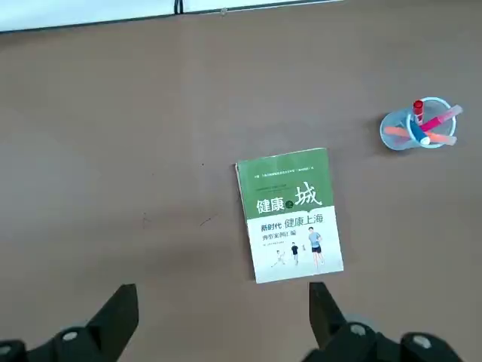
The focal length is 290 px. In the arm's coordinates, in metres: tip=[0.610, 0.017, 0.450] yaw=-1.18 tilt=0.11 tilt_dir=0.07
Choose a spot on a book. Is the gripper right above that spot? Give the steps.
Book: at (285, 188)
Going straight down, the gripper lands at: (231, 206)
Error right in the image ≈ 0.103 m
Error up in the image ≈ 0.038 m
Image right, in the arm's axes = (cos(yaw), sin(yaw)) = (cos(-1.18), sin(-1.18)) = (0.381, -0.925)
Image up, in the arm's axes = (-sin(yaw), cos(yaw)) = (0.925, 0.381)
Move = error right × image right + error up × image up = 0.103 × (0.381, -0.925) + 0.038 × (0.925, 0.381) = (0.074, -0.081) m
Goal = tip + move = (0.610, 0.017) + (0.074, -0.081) = (0.684, -0.064) m
Distance to move = √(0.074² + (-0.081)²) = 0.110 m
Lined up (within 0.02 m)? 0.110 ≥ 0.02, so no
